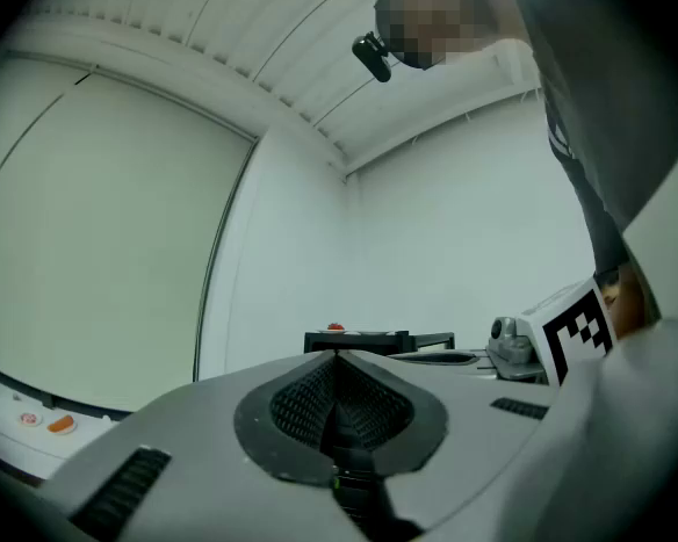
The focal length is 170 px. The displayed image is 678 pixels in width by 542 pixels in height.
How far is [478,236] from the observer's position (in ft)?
3.307

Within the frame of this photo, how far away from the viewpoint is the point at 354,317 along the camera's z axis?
149.8cm

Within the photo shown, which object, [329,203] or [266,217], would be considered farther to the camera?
[329,203]

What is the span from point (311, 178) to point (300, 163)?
0.577 ft

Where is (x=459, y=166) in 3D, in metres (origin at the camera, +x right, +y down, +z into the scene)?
(0.995, -0.853, 1.150)

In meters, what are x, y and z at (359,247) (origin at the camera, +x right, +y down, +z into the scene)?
(0.189, -0.215, 1.604)

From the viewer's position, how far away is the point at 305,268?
1.237 meters

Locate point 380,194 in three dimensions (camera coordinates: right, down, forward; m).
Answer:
(0.411, -0.759, 1.628)

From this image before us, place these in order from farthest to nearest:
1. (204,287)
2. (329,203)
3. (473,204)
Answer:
(329,203) → (473,204) → (204,287)

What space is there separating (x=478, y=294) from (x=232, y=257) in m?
1.485

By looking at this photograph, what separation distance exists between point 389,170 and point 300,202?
1.006 meters

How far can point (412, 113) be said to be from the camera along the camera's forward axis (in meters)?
1.285

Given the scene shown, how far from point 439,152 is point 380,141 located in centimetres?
64.1

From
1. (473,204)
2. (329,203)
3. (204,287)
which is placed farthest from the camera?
(329,203)

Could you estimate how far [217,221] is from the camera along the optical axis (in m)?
0.989

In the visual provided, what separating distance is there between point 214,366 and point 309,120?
7.126 ft

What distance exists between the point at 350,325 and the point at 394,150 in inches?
72.72

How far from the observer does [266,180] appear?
1113mm

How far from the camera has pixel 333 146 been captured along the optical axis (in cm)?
172.3

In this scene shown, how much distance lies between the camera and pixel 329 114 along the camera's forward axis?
54.61 inches

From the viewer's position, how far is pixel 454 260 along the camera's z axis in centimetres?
109.5

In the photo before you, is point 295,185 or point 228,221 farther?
point 295,185

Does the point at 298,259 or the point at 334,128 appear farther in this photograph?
the point at 334,128
